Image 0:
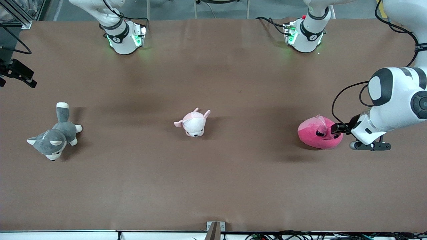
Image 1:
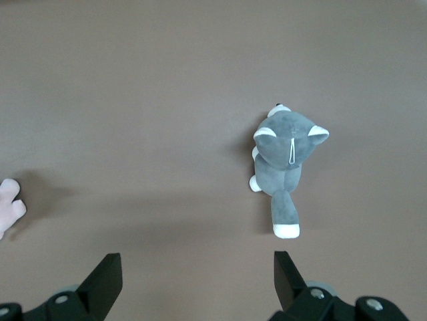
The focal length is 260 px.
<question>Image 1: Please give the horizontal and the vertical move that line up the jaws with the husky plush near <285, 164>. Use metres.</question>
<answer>right by 0.148 / up by 0.016</answer>
